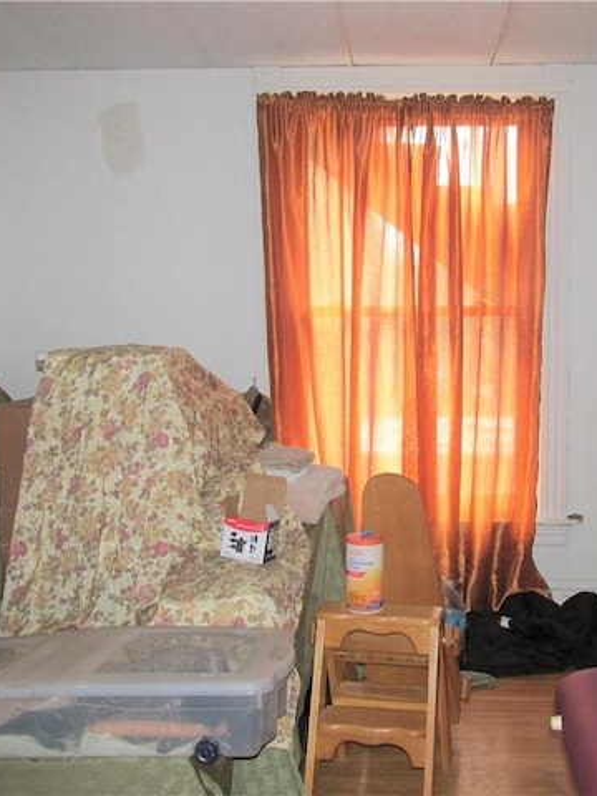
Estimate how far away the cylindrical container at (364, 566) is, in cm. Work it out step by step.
Endpoints: (364, 530), (364, 612)
Actual size ≈ 22.3 cm
Apparent size = 612 - 530 = 82 px
Focal length ≈ 780 px
Depth = focal length × actual size / apparent size = 780 × 22.3 / 82 = 212.1 cm
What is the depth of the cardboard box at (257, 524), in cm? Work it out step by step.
Endpoints: (261, 473), (245, 562)
Actual size ≈ 25.4 cm
Apparent size = √((261 - 245)² + (562 - 473)²) = 90 px
Depth = focal length × actual size / apparent size = 780 × 25.4 / 90 = 220.1 cm
